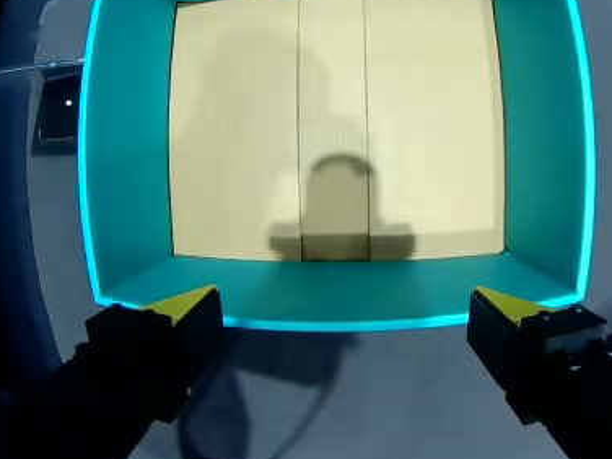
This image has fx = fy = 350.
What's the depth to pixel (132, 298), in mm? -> approx. 237mm
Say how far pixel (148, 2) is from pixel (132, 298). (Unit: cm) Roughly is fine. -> approx. 27cm
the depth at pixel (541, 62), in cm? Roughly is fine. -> approx. 21cm
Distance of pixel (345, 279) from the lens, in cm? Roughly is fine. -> approx. 29cm
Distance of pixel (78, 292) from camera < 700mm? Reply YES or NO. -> YES
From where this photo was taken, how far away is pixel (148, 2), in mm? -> approx. 260mm
